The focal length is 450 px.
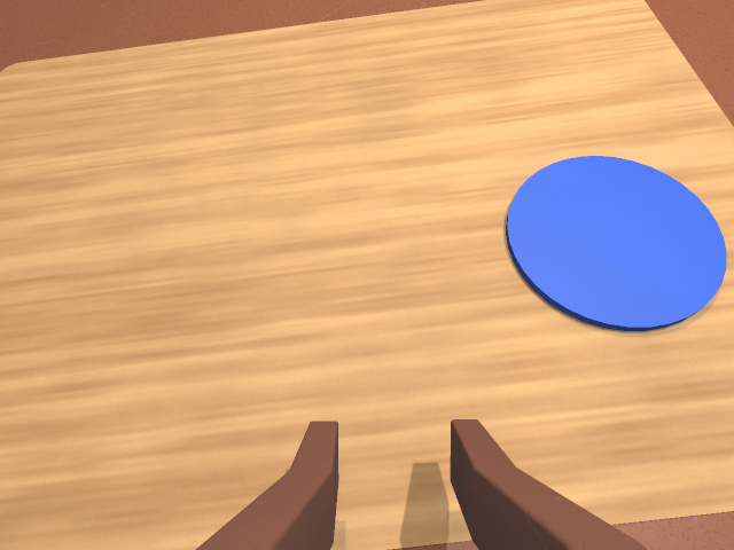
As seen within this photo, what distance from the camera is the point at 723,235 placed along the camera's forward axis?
0.190 metres

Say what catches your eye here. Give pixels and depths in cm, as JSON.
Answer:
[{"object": "coaster", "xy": [615, 243], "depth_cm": 18.7}]

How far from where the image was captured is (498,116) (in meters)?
0.233

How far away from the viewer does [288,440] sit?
163 mm

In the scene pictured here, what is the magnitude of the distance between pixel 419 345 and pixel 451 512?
0.059 metres

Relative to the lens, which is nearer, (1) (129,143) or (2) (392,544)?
(2) (392,544)

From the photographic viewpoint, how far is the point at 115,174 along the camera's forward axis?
234 millimetres

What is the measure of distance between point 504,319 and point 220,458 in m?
0.119

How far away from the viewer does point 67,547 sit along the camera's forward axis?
151mm

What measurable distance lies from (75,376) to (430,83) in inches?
8.83

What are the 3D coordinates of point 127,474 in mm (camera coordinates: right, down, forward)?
(-86, 72, 161)

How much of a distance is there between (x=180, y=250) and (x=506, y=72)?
7.76 inches

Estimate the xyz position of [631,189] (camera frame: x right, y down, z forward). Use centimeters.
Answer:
(11.8, -3.8, 20.0)

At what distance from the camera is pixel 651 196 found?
197 millimetres

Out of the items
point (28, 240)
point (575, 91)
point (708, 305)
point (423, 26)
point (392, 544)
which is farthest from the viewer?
point (423, 26)

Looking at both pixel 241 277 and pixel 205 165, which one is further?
pixel 205 165

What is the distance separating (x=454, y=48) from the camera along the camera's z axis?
0.860 feet

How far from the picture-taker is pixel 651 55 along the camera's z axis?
0.247m
